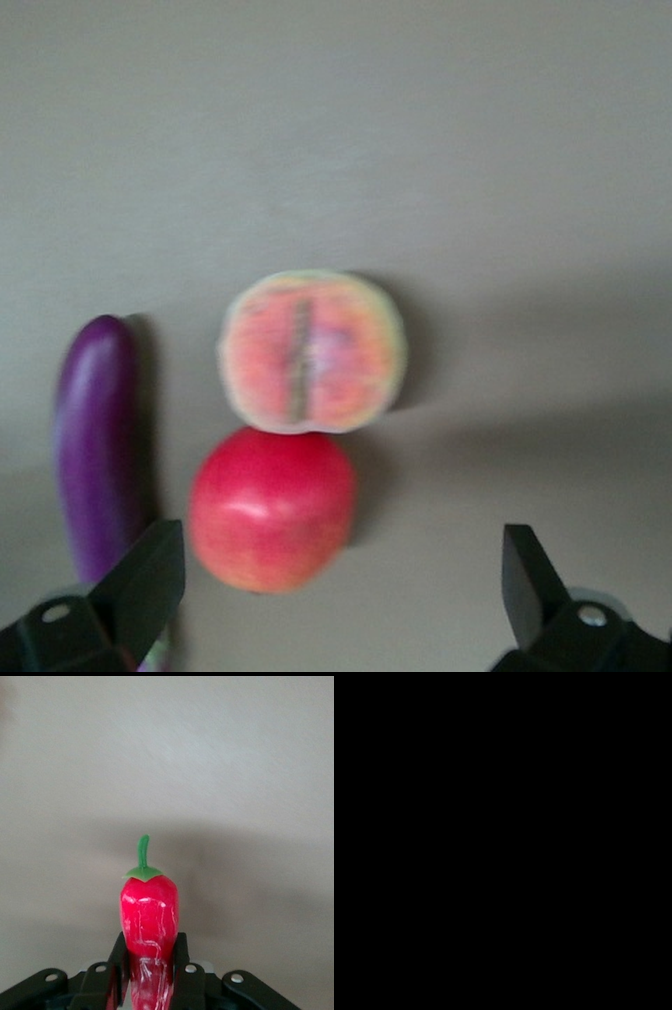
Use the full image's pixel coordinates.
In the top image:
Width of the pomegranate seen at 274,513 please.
2.9 inches

